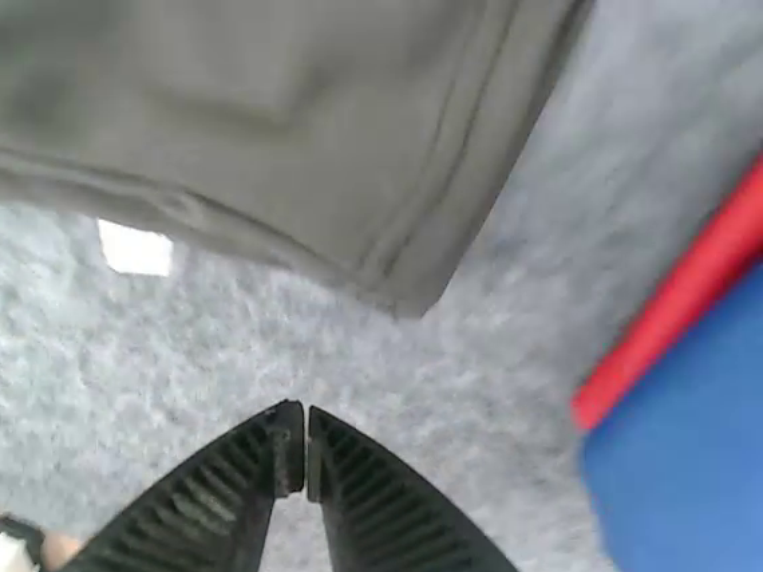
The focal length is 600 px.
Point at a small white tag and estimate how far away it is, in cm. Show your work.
Position in the image: (135, 247)
Edges: (101, 243), (172, 261)
Span in pixels = √((172 - 101)² + (261 - 243)²) = 73 px
Actual span ≈ 2.0 cm
Depth = focal length × actual span / span in pixels = 600 × 2.0 / 73 = 16.4 cm
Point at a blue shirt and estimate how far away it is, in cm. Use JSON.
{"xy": [696, 484], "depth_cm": 13.2}
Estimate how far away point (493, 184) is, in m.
0.15
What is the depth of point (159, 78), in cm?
14.7
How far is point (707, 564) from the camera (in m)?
0.13
